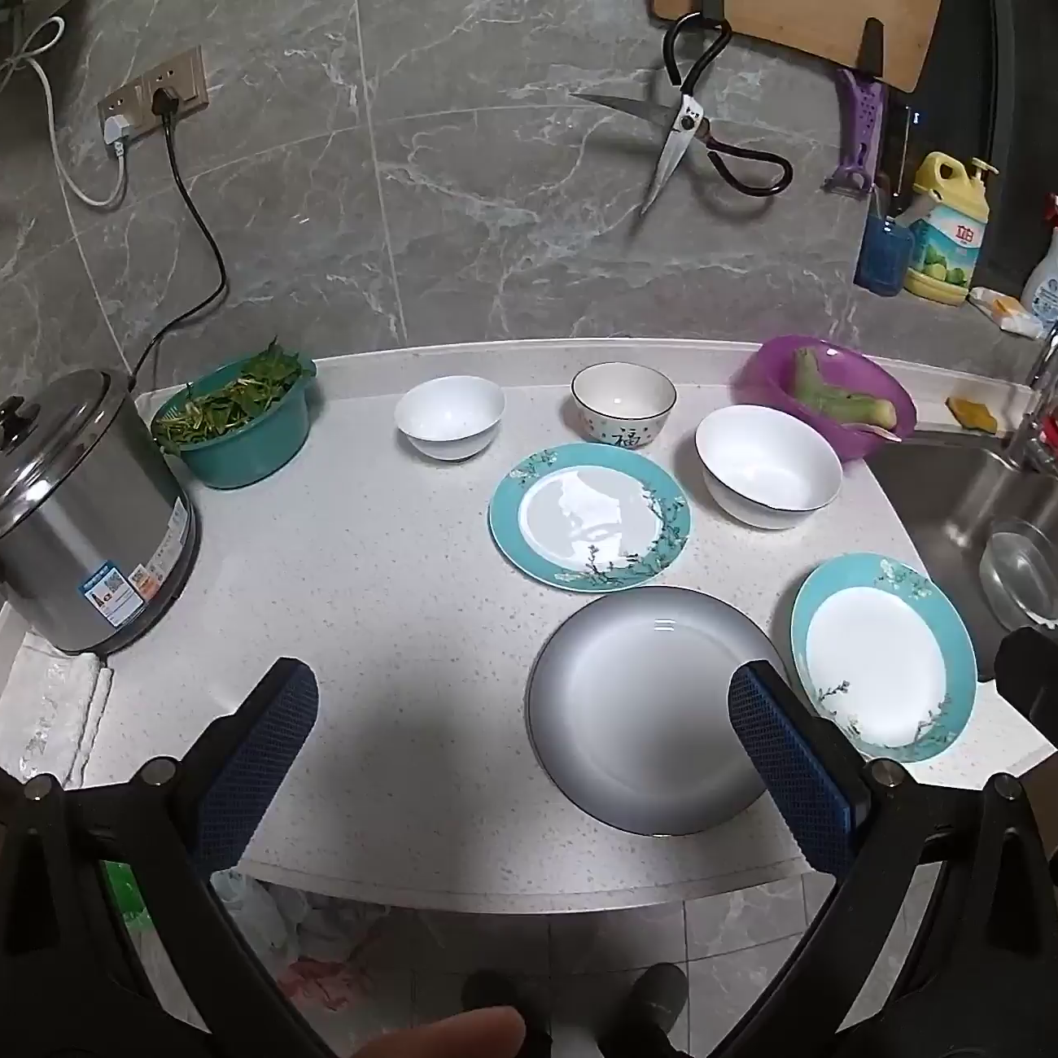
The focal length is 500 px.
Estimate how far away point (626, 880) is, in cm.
27.9
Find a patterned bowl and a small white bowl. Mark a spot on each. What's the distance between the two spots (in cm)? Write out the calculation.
Patterned bowl: pixel (622, 403), depth ≈ 61.3 cm
Small white bowl: pixel (449, 417), depth ≈ 60.1 cm
Difference across the image ≈ 21.7 cm
Depth difference = 61.3 - 60.1 = 1.2 cm
Straight-line distance = √(difference across the image² + depth difference²) = √(21.7² + 1.2²) = 21.7 cm
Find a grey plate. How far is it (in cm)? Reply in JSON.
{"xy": [647, 708], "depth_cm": 36.4}
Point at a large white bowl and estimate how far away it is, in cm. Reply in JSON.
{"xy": [767, 465], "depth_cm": 54.7}
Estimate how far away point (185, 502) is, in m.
0.471
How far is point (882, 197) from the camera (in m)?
0.464
